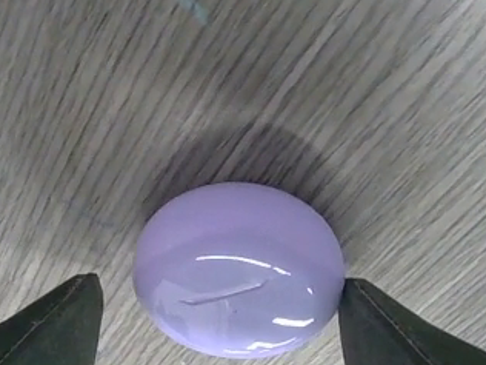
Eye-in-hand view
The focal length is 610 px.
Width-wise, the lilac earbud comes in at 5 cm.
Measured from the camera, the lilac earbud is 13 cm away.
